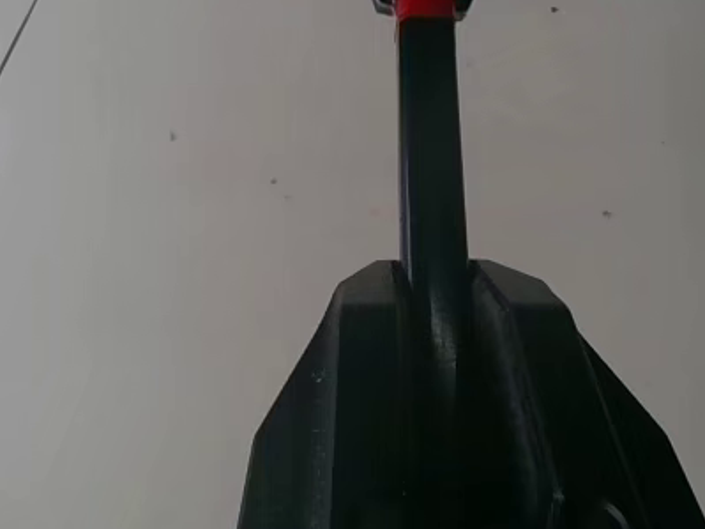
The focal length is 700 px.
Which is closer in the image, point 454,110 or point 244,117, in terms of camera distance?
point 454,110

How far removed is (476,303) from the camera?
8.5 cm

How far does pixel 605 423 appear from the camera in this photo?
0.065 meters

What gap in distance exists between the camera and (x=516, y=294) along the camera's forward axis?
0.078m

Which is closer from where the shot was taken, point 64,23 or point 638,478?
point 638,478

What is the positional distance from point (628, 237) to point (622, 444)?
0.405ft

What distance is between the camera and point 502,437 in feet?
0.232

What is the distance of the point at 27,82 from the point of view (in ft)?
0.885

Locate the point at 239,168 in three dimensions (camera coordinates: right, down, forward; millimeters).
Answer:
(-35, -30, 217)

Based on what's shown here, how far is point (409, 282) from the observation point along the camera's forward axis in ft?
0.289

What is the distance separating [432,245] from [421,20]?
39 millimetres

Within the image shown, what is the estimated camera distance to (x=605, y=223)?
18.0 cm

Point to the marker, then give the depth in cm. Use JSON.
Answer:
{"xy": [428, 156], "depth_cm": 9.5}

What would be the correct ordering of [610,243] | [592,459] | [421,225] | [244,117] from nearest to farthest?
[592,459], [421,225], [610,243], [244,117]

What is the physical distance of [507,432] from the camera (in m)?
0.070

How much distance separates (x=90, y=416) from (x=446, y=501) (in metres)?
0.138

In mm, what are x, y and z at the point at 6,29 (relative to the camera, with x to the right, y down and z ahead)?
(-147, -100, 292)
